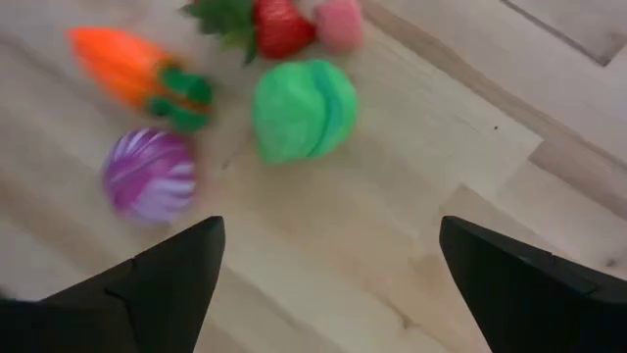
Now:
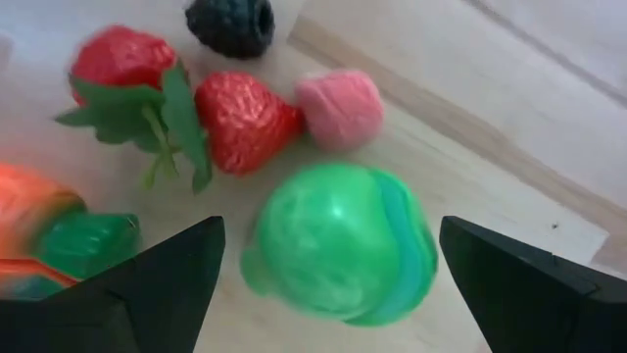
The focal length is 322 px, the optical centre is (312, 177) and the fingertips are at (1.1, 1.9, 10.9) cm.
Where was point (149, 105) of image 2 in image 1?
[231, 11]
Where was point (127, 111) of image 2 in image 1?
[220, 14]
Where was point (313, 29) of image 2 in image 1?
out of view
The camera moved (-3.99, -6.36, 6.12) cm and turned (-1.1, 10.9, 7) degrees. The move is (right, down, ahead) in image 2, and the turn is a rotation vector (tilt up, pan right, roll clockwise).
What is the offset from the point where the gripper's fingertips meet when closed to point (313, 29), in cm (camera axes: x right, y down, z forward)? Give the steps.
Match in image 1: out of view, so can't triangulate
Depth ≈ 11.9 cm
Right of the camera = (x - centre x) × depth / focal length = (313 - 312) × 11.9 / 322 = 0.0 cm
Down from the camera = (y - centre y) × depth / focal length = (29 - 177) × 11.9 / 322 = -5.5 cm
From the fingertips = (right, down, depth) - fingertips = (0.0, -5.5, 11.9) - (1.1, 1.9, 10.9) = (-1.1, -7.4, 1.0) cm
Between the fingers? no
